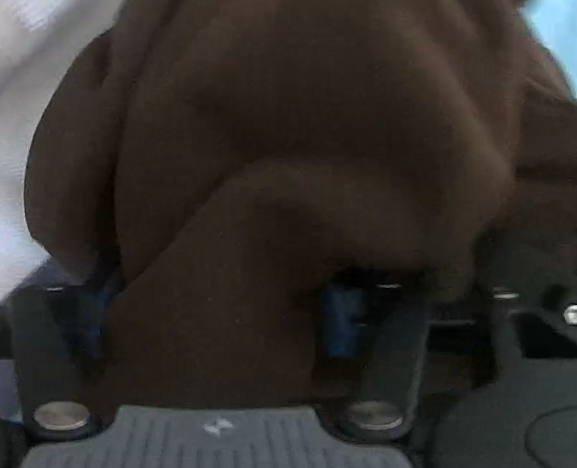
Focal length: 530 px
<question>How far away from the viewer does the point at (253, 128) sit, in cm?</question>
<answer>11.5 centimeters, roughly.</answer>
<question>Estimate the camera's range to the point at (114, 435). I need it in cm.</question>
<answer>6.3 centimeters, roughly.</answer>
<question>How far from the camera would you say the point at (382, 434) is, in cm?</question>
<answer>About 6.6 centimeters from the camera.</answer>
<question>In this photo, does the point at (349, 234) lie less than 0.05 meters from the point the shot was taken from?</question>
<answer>no</answer>
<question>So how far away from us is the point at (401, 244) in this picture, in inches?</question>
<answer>That's 4.2 inches.</answer>
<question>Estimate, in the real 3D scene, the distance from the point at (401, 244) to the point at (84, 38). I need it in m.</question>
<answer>Around 0.170 meters, point to point.</answer>
